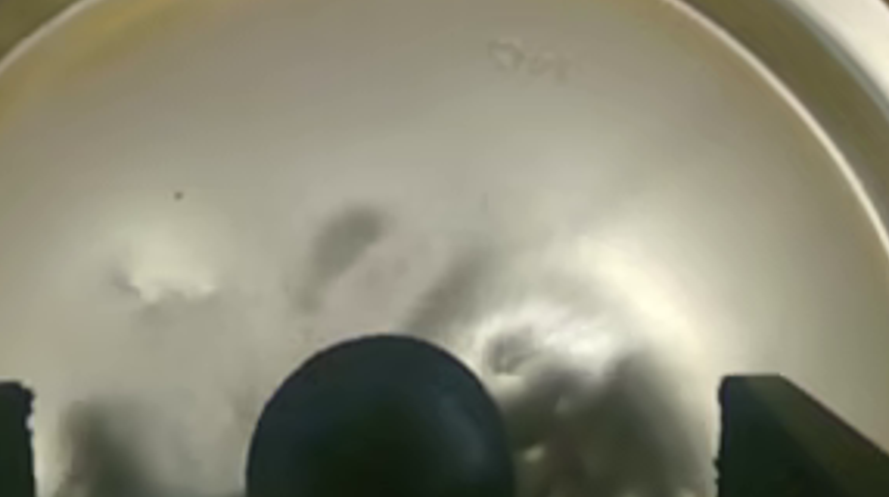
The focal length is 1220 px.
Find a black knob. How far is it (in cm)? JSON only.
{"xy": [380, 473], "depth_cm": 12.4}
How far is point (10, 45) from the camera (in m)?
0.143
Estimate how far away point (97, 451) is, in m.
0.132
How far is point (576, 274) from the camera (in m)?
0.141
